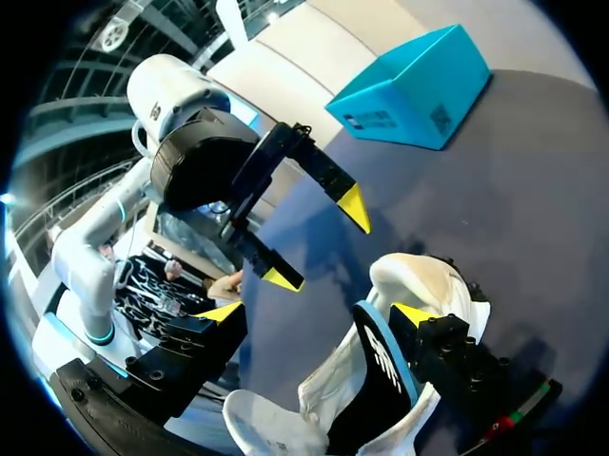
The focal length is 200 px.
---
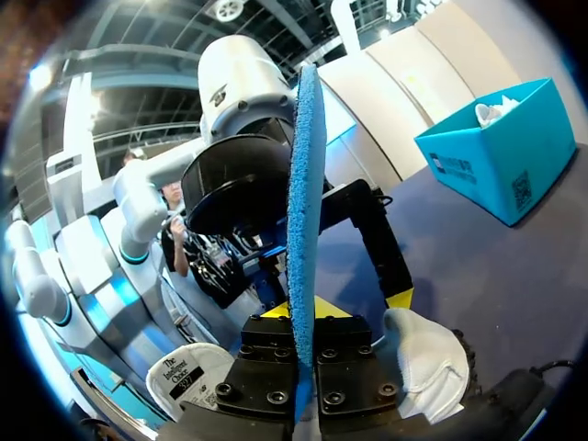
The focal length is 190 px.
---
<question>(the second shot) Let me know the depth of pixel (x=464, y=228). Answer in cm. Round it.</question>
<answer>Relative to the camera, pixel (x=464, y=228) sits at a depth of 24 cm.</answer>
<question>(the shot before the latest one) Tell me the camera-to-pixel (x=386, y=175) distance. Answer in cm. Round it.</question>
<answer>The z-distance from the camera to pixel (x=386, y=175) is 36 cm.</answer>
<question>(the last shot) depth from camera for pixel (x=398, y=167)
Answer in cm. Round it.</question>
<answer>Measured from the camera, pixel (x=398, y=167) is 161 cm away.</answer>
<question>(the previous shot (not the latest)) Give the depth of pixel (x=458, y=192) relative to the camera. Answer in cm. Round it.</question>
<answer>Pixel (x=458, y=192) sits 21 cm from the camera.</answer>
